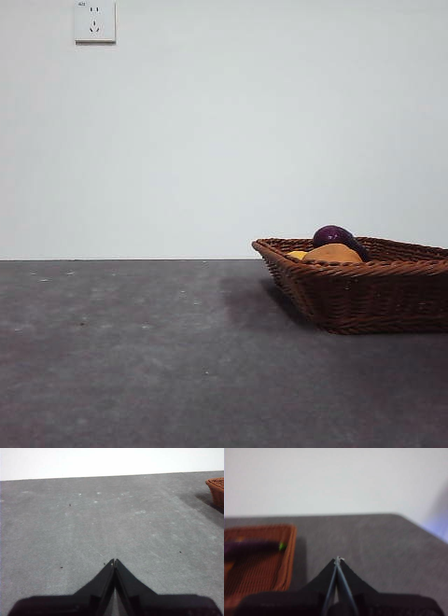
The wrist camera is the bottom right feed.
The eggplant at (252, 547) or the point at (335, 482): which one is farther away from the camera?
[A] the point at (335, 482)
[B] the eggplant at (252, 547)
A
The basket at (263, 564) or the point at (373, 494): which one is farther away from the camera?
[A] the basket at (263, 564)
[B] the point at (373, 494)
B
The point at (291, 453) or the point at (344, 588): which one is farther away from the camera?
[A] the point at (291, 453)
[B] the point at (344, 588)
A
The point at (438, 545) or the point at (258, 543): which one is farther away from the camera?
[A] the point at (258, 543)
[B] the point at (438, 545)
B
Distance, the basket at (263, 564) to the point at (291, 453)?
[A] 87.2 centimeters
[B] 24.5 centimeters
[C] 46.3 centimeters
C
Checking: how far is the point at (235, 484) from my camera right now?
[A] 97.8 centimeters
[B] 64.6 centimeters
B
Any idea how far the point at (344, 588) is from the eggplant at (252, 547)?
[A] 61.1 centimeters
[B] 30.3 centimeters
B
